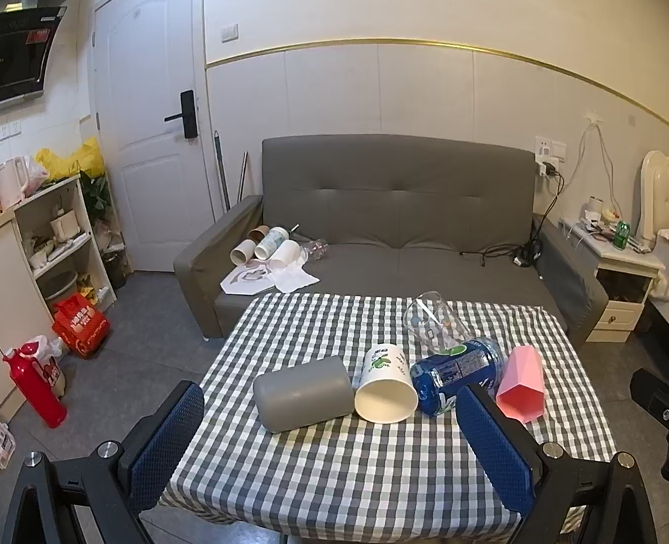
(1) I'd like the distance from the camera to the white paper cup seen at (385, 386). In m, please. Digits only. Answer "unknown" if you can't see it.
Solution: 0.310
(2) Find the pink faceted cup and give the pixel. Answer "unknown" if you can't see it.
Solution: (522, 384)
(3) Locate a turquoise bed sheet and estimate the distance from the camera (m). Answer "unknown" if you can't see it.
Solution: unknown
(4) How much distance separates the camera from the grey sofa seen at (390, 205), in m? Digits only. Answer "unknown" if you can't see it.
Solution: 1.194
